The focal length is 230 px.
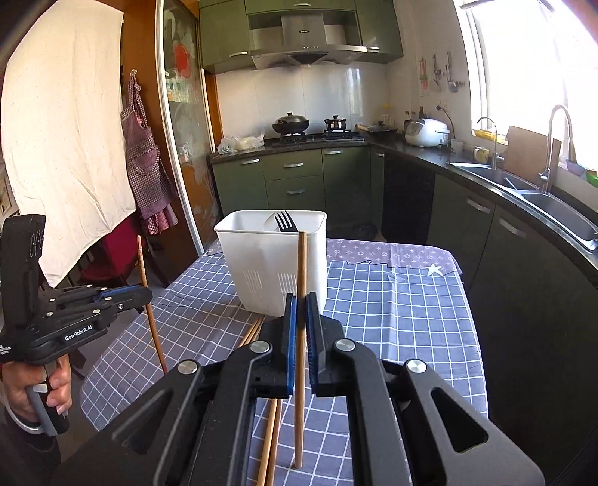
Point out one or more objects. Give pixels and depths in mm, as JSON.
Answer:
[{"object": "black fork", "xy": [286, 222], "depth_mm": 324}, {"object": "lighter bamboo chopstick", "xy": [301, 299], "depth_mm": 120}]

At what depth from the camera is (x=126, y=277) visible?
111.5cm

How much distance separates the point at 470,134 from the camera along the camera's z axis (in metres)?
1.093

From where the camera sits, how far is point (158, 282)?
163.2cm

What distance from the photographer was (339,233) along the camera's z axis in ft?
6.576

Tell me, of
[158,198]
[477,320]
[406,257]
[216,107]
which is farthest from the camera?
[216,107]

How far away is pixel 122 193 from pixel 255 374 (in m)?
1.367

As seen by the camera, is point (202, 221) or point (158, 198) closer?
point (158, 198)

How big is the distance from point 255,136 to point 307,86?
0.741 metres

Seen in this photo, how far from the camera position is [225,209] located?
1894mm

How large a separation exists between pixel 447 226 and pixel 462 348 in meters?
0.823

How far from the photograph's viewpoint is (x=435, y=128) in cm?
123.1

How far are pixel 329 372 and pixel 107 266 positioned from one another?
1.509 m

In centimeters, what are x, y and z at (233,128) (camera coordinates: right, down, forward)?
(-63.4, -116.7, 200.6)

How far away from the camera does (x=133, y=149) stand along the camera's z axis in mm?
991

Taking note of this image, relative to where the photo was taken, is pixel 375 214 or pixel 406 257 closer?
pixel 406 257

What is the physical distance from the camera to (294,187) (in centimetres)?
183.9

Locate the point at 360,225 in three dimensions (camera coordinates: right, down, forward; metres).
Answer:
(0.579, -0.189, 2.035)
